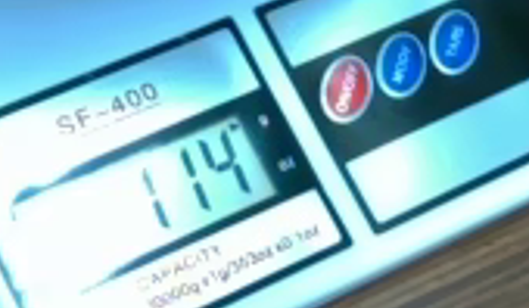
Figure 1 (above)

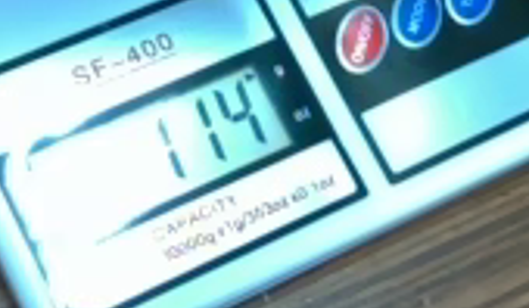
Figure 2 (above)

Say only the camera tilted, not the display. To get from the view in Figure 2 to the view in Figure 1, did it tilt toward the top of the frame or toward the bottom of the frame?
toward the top of the frame
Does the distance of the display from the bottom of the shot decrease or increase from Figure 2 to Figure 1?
decrease
